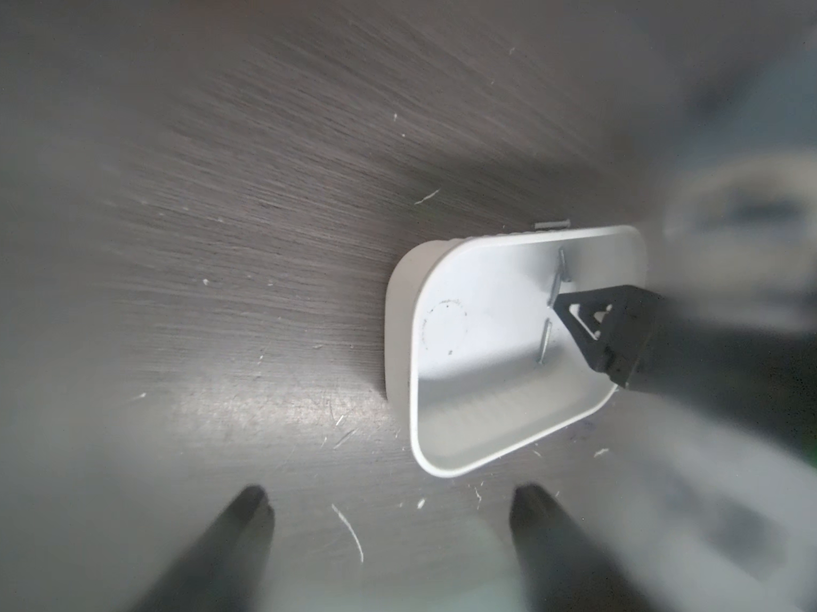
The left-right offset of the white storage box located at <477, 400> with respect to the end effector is 87 millimeters to the right.
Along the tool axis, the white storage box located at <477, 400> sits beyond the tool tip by 190 millimeters.
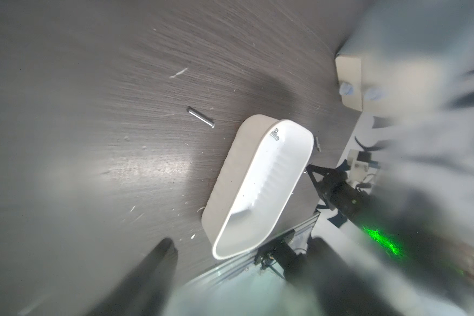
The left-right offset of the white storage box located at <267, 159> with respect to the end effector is 63 millimeters to the right.
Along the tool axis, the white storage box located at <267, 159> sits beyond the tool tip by 258 millimeters.
